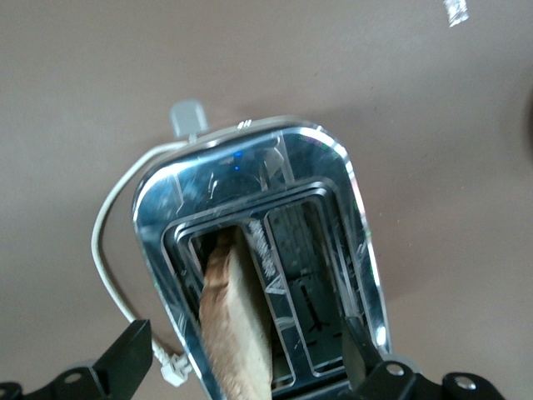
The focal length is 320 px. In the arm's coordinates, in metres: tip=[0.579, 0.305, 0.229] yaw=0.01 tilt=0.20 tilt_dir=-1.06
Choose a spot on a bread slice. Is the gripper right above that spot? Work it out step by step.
Bread slice: pixel (236, 320)
Spot straight below the gripper: (244, 252)
Error right in the image ≈ -0.008 m
Error up in the image ≈ -0.017 m
Image right, in the arm's axes = (cos(yaw), sin(yaw)) = (cos(0.01), sin(0.01)) = (1.000, 0.010)
Image up, in the arm's axes = (-sin(yaw), cos(yaw)) = (-0.010, 1.000)
Move = error right × image right + error up × image up = -0.008 × (1.000, 0.010) + (-0.017) × (-0.010, 1.000) = (-0.008, -0.017) m
New position = tip + move = (0.579, 0.305) + (-0.008, -0.017) = (0.571, 0.288) m
Distance to move = √((-0.008)² + (-0.017)²) = 0.019 m
Lined up (within 0.02 m)? 0.019 < 0.02, so yes
